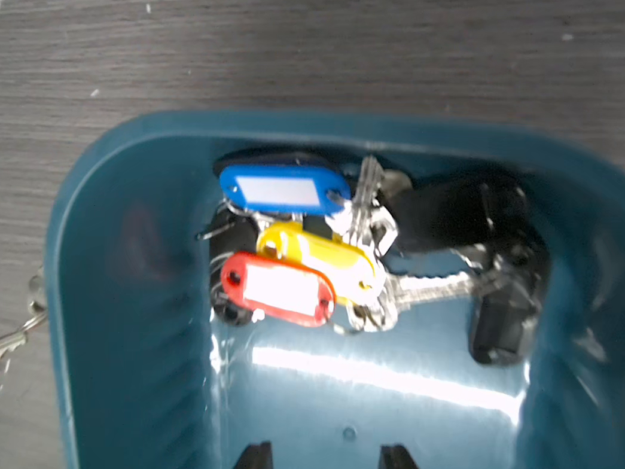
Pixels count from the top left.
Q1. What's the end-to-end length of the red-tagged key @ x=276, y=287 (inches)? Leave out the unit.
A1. 1.8

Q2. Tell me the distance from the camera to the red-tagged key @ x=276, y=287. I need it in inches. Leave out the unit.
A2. 5.8

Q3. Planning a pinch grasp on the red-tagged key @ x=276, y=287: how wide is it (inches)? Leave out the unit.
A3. 0.8

